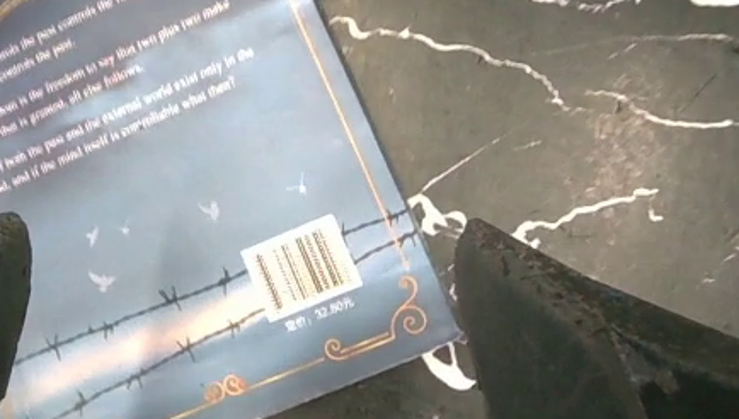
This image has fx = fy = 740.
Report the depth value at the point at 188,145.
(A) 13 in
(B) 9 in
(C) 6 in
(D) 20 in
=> (B) 9 in
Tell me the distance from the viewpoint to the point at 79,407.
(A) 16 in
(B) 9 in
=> (B) 9 in
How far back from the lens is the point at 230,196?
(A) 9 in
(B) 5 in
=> (A) 9 in
